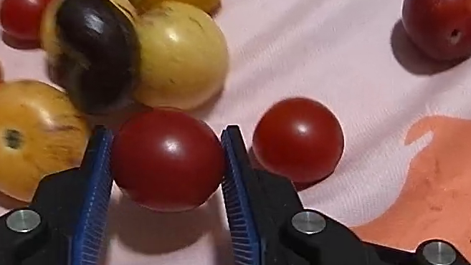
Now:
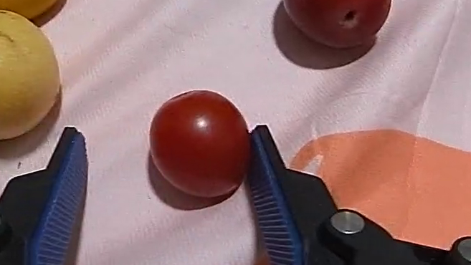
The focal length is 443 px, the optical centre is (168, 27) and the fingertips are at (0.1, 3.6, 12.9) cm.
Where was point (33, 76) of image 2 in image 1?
[215, 57]
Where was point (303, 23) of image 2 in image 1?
[418, 37]
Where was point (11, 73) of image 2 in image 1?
[200, 51]
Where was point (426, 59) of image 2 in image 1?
out of view
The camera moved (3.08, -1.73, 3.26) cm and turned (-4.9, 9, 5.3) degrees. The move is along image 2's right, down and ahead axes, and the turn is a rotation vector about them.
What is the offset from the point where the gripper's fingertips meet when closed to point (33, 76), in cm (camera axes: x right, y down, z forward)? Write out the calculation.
Same point in image 1: (215, 57)
Lens distortion: small
Corrected for the turn = (215, 57) rotated by (4.9, -9, -5.3) degrees = (146, 18)
Disparity in x = 146 − 33 = 113 px
Pixels from centre = 146 − 168 = -22 px
Depth = (focal length × move right − pixels from centre × move ahead) ÷ disparity = (443 × 3.08 − (-22) × 3.26) ÷ 113 = (1364.44 − (-71.72)) ÷ 113 = 1436.16 ÷ 113 = 12.7 cm
Right of the camera ≈ -4.0 cm
Down from the camera ≈ 1.5 cm
From the fingertips = (right, down, depth) − fingertips = (-4.0, 1.5, 12.7) − (0.1, 3.6, 12.9) = (-4.1, -2.1, -0.2) cm
Is that point where the fingertips would close? no
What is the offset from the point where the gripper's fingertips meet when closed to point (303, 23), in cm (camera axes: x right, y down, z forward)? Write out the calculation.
Same point in image 1: (418, 37)
Lens distortion: large, but it has little effect on this depth
Corrected for the turn = (418, 37) rotated by (4.9, -9, -5.3) degrees = (332, -19)
Disparity in y = -19 − 23 = -42 px
Pixels from centre = -19 − 27 = -46 px
Depth = (focal length × move down − pixels from centre × move ahead) ÷ disparity = (443 × (-1.73) − (-46) × 3.26) ÷ (-42) = (-766.39 − (-149.96)) ÷ (-42) = -616.43 ÷ (-42) = 14.7 cm
Right of the camera ≈ 4.7 cm
Down from the camera ≈ -0.2 cm
From the fingertips = (right, down, depth) − fingertips = (4.7, -0.2, 14.7) − (0.1, 3.6, 12.9) = (4.6, -3.8, 1.8) cm
Is that point where the fingertips would close? no
